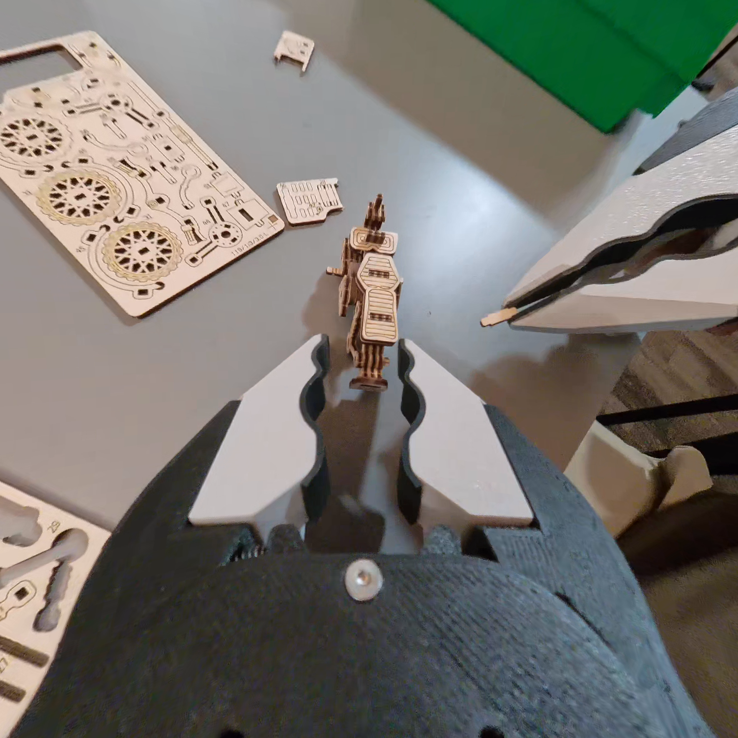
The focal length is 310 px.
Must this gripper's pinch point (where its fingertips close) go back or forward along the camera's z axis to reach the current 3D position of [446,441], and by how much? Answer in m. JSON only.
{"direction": "back", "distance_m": 0.072}

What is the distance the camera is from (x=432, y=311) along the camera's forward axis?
0.182 m

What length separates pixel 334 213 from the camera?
0.186 meters

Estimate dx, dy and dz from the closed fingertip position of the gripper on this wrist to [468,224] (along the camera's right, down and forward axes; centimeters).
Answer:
(6.7, -8.2, 5.5)

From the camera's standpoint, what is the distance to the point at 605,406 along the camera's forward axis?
1079mm

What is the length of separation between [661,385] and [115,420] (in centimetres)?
160.9

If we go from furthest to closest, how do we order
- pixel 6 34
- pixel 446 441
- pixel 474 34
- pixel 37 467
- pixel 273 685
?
pixel 474 34 → pixel 6 34 → pixel 37 467 → pixel 446 441 → pixel 273 685

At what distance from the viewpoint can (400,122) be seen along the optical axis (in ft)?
0.724

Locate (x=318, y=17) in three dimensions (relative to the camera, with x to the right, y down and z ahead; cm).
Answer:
(-3.8, -26.4, 23.2)

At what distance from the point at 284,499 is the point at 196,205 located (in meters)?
0.168

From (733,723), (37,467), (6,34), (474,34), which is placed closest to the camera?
(37,467)

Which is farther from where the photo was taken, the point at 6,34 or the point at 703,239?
the point at 6,34

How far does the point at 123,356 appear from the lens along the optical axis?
0.138m

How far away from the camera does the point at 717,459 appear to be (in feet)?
1.085

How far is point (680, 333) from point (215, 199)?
1780mm

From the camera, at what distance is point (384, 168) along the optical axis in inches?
8.07

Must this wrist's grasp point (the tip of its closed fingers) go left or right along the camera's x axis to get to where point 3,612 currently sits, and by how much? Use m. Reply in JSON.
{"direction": "left", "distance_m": 0.124}

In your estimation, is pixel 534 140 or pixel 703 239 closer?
pixel 703 239

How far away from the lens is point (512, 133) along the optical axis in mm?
245

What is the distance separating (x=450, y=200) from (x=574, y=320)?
0.137m

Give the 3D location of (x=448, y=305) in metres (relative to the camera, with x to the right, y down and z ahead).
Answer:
(0.048, -0.038, 0.185)

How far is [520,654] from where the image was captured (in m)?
0.043

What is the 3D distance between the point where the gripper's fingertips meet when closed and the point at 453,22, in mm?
321

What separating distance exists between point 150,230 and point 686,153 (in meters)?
0.228

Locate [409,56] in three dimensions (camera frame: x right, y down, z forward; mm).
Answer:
(32, -246, 243)

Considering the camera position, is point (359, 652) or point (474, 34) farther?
point (474, 34)

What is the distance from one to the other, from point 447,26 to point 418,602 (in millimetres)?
401
